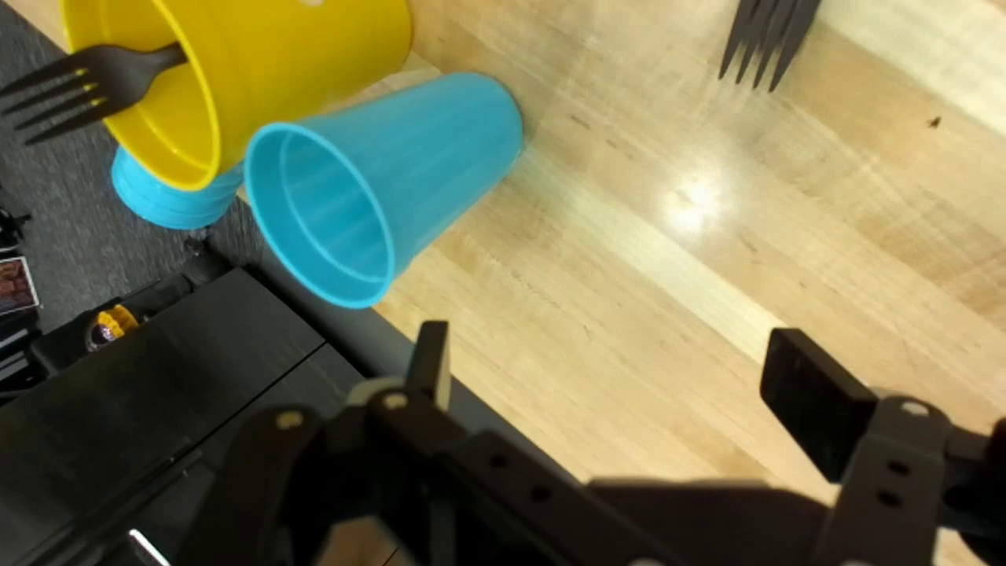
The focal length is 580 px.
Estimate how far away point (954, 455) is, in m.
0.109
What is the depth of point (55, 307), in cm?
395.4
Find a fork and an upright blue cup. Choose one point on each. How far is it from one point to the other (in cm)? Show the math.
Fork: pixel (117, 75), depth: about 23.7 cm
Upright blue cup: pixel (433, 157), depth: about 22.2 cm
Gap in the image plane: about 13.7 cm
Depth gap = 23.7 - 22.2 = 1.5 cm
Straight-line distance = sqrt(gap in the image plane^2 + depth gap^2) = sqrt(13.7^2 + 1.5^2) = 13.8 cm
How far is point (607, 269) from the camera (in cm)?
30.5
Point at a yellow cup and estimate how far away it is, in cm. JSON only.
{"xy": [314, 58], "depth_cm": 23.9}
